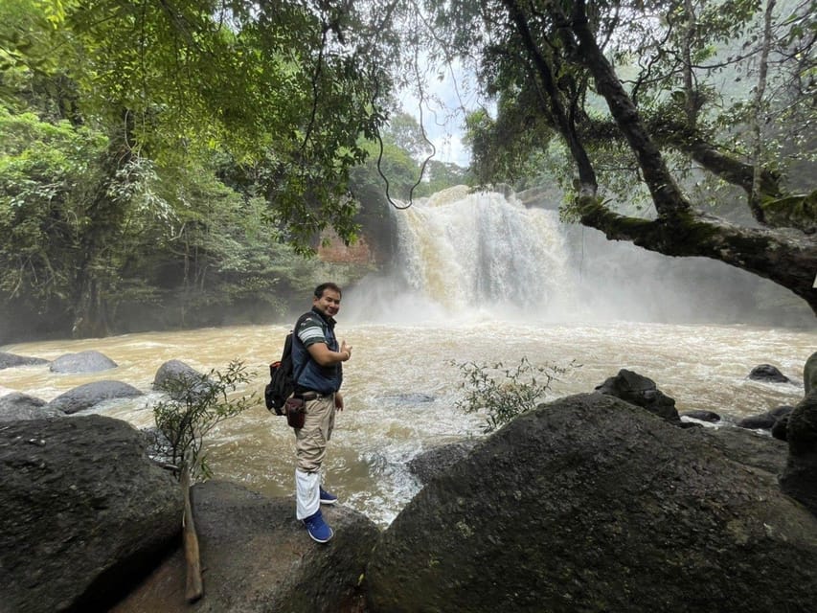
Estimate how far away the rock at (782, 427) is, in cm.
388.4
